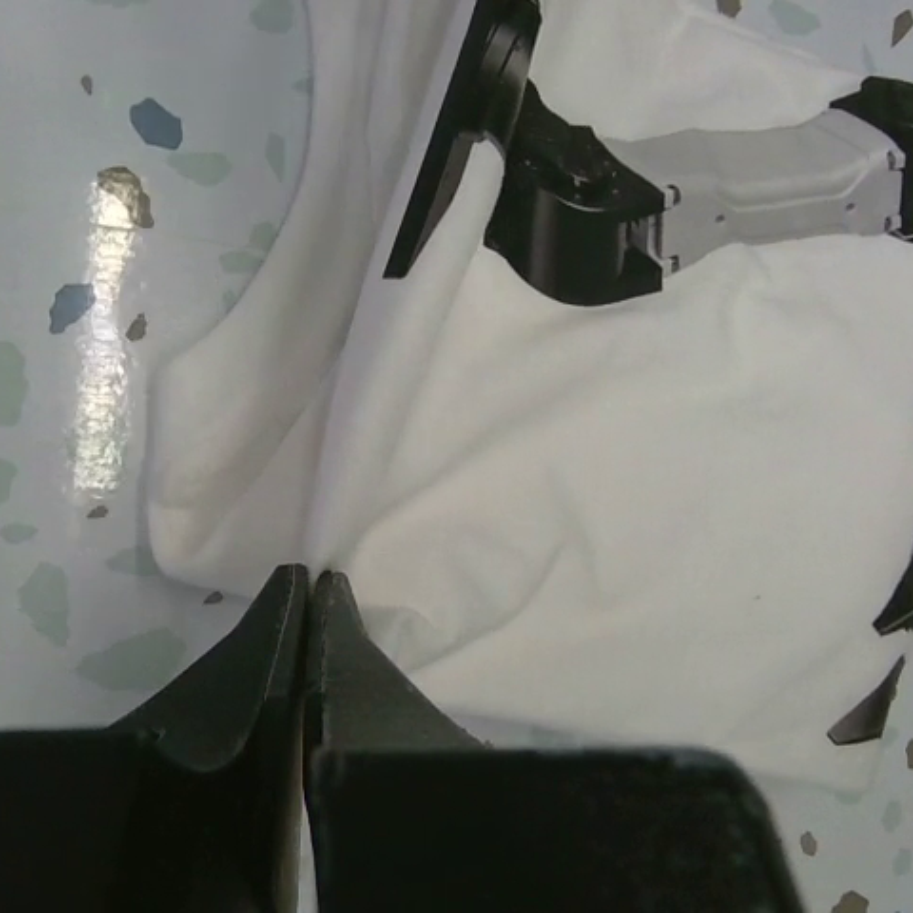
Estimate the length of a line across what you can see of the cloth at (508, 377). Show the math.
Real size ≈ 21.3 cm
Edges: (259, 276), (909, 540)
Size in the image = √((909 − 259)² + (540 − 276)²) = 702 px
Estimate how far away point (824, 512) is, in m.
0.219
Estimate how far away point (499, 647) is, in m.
0.191
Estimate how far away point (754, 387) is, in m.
0.216
